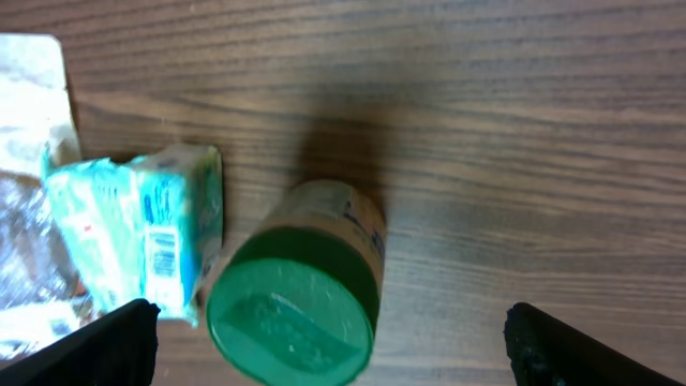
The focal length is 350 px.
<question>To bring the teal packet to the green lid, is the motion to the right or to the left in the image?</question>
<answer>Right.</answer>
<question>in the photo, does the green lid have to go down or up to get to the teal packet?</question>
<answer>Up.</answer>
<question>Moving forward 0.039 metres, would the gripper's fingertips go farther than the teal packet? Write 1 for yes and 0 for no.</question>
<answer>0</answer>
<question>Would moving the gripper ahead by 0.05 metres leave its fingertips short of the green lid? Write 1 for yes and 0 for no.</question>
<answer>0</answer>
